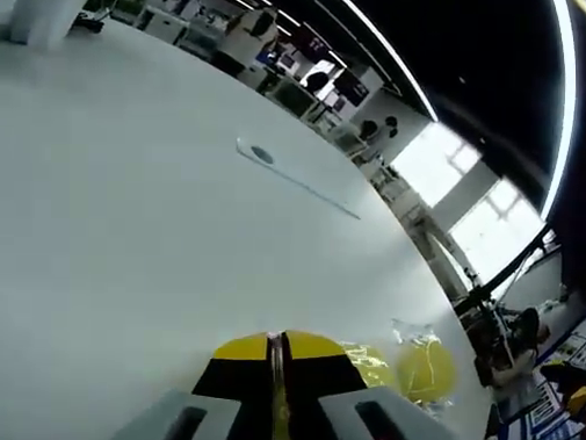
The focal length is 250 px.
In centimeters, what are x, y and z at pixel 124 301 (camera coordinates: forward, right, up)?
(10.0, -8.6, -4.2)

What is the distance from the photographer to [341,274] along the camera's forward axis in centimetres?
28.1

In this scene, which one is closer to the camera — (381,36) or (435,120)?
(381,36)

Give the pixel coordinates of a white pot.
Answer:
(48,4)

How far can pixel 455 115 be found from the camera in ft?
12.837

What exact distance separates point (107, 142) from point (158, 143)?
0.058m

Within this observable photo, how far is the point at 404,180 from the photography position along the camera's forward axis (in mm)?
4575

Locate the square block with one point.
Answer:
(369, 366)

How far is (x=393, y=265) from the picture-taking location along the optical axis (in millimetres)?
454

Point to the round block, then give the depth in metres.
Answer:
(425, 369), 0.187 metres

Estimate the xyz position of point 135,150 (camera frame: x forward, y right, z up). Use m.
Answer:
(0.179, -0.139, 0.062)

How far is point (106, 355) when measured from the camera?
2.90 inches

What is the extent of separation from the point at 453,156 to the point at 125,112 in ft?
19.255

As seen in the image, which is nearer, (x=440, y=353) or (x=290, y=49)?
(x=440, y=353)

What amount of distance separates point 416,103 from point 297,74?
4.003 m

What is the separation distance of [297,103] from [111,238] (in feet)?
8.326

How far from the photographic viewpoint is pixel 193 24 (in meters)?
2.025

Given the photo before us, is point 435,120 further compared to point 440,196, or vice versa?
point 435,120

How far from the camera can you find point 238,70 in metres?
2.207

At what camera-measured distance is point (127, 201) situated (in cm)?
14.1
